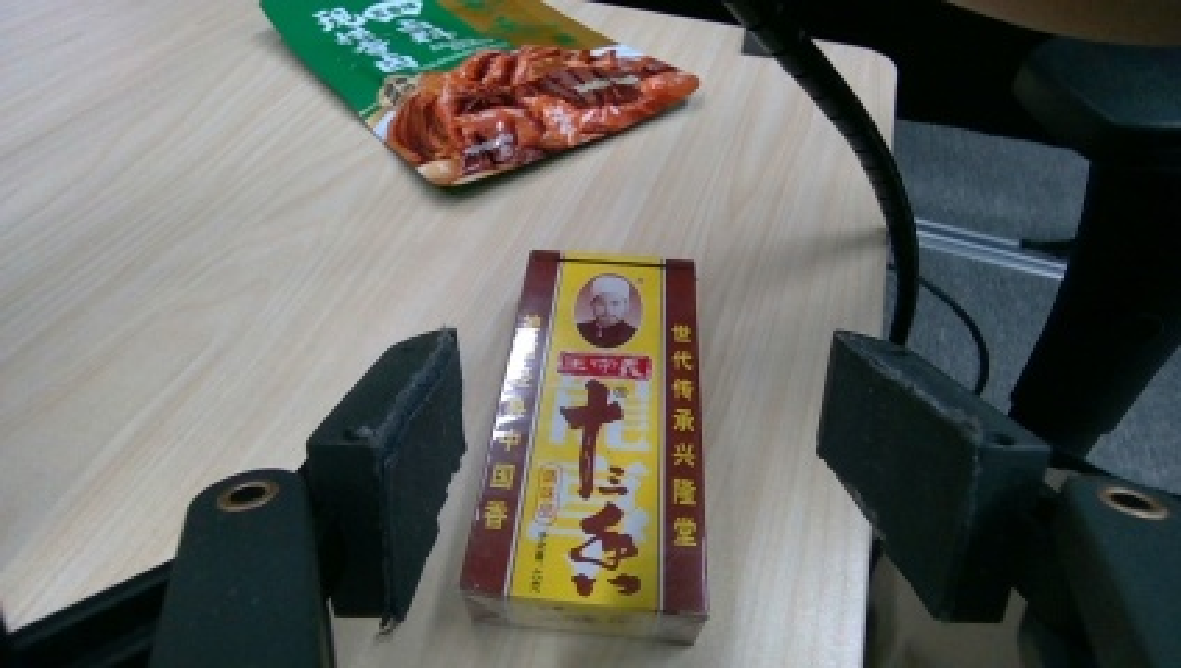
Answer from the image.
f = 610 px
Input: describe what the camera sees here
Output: A light wood-grain table holds a yellow and maroon box with Chinese text and a small portrait, lying between two dark gripper jaws. Farther back is a green food pouch with a picture of reddish-brown food on it. A black cable runs down near the table's right edge, with grey flooring visible beyond.
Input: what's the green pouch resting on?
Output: the light wood-grain table
Input: I'd like to know the width of the seasoning box at column 600, row 441.
Output: 5.6 cm.
Input: I'd like the distance from the camera to the seasoning box at column 600, row 441.
Output: 16.6 cm.
